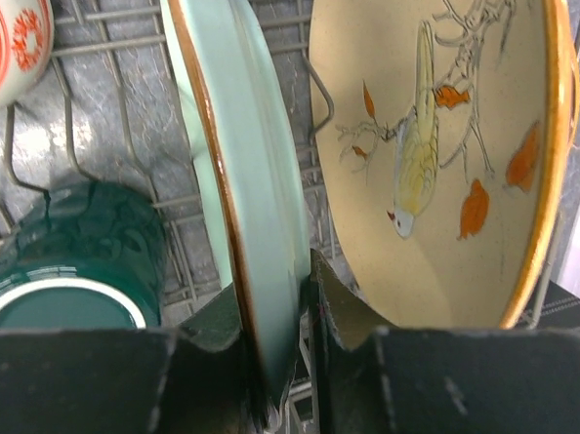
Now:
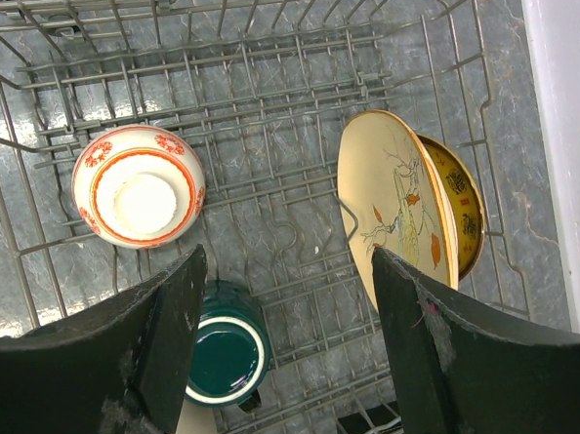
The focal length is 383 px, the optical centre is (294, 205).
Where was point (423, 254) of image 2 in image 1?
[441, 203]
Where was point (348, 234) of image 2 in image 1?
[316, 123]
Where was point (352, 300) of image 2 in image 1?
[310, 215]
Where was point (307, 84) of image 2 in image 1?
out of view
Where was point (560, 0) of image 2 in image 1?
out of view
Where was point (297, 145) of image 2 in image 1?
out of view
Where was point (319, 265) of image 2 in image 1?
hidden
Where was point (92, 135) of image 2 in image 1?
out of view
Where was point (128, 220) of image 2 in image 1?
out of view
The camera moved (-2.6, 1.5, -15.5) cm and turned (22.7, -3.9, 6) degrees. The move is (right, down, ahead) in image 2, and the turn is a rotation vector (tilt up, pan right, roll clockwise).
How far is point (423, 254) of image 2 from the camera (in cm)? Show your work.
In image 1: (441, 203)
Lens distortion: small
With the camera's turn undone = (441, 203) rotated by (-22.7, 3.9, -6) degrees = (492, 346)
Parallax in y = 346 - 254 = 92 px
Pixels from centre = 346 - 205 = 141 px
Depth = (focal length · move down - pixels from centre · move ahead) / parallax = (383 · 1.5 - 141 · (-15.5)) / 92 = (574.5 - (-2185.5)) / 92 = 2760 / 92 = 30.0 cm
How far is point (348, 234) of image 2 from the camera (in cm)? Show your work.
In image 1: (316, 123)
Lens distortion: small
With the camera's turn undone = (316, 123) rotated by (-22.7, 3.9, -6) degrees = (342, 273)
Parallax in y = 273 - 234 = 39 px
Pixels from centre = 273 - 205 = 68 px
Depth = (focal length · move down - pixels from centre · move ahead) / parallax = (383 · 1.5 - 68 · (-15.5)) / 39 = (574.5 - (-1054)) / 39 = 1628.5 / 39 = 41.8 cm
